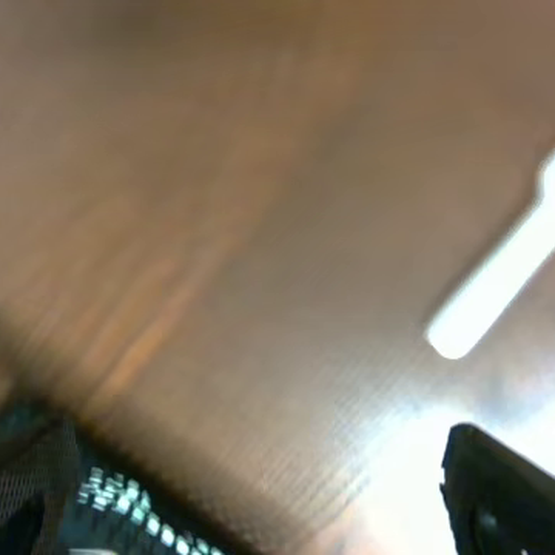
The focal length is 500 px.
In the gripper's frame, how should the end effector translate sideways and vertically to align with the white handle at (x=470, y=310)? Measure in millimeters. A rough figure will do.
132 millimetres right / 78 millimetres down
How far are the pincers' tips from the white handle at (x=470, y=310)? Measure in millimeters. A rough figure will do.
~254 millimetres
